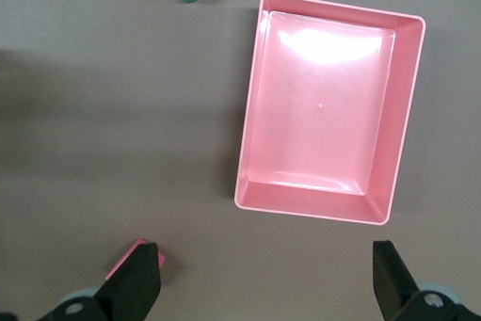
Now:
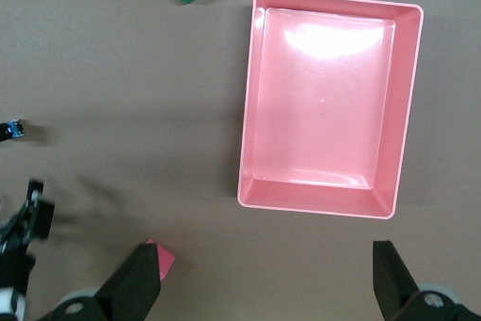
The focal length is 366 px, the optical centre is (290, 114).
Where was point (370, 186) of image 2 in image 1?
[363, 192]
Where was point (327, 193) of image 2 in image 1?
[322, 197]
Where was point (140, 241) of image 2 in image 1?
[133, 240]
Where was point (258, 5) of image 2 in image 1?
[264, 8]
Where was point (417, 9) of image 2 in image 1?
[419, 21]
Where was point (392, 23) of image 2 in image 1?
[393, 32]
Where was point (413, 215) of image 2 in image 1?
[404, 221]
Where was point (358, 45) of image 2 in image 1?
[358, 53]
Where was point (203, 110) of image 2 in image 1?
[202, 110]
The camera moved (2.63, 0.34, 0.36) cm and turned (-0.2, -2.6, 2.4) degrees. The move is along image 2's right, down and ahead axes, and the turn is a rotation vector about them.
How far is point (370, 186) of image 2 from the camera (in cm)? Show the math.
Same point in image 1: (363, 192)
Lens distortion: small
Without the rotation = (363, 192) rotated by (0.2, 2.6, -2.4) degrees = (384, 188)
Parallax in x = 384 - 370 = 14 px
Pixels from centre = 384 - 290 = 94 px
Depth = (focal length * move right - pixels from centre * move ahead) / parallax = (366 * 2.63 - 94 * 0.36) / 14 = (962.58 - 33.84) / 14 = 928.74 / 14 = 66.3 cm
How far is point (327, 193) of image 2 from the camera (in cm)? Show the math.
Same point in image 1: (322, 197)
Lens distortion: small
Without the rotation = (322, 197) rotated by (0.2, 2.6, -2.4) degrees = (342, 194)
Parallax in x = 342 - 327 = 15 px
Pixels from centre = 342 - 290 = 52 px
Depth = (focal length * move right - pixels from centre * move ahead) / parallax = (366 * 2.63 - 52 * 0.36) / 15 = (962.58 - 18.72) / 15 = 943.86 / 15 = 62.9 cm
